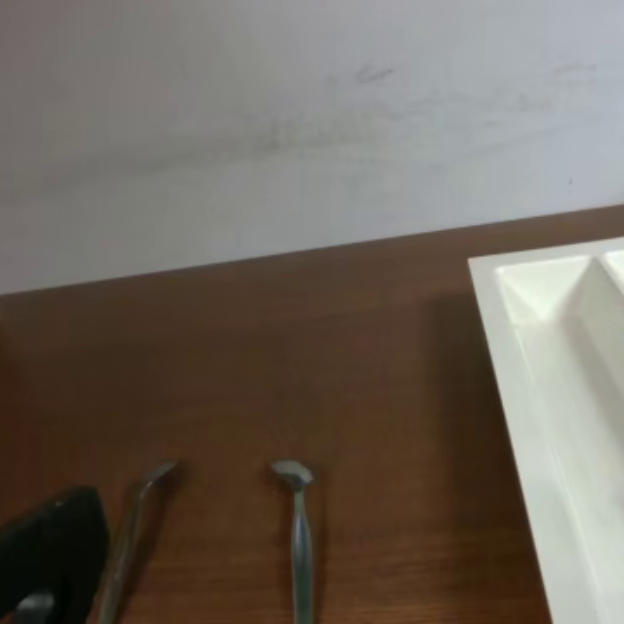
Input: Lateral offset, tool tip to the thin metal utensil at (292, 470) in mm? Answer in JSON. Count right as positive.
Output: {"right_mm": -50}
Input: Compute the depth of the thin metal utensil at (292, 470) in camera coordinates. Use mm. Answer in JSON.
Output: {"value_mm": 333}
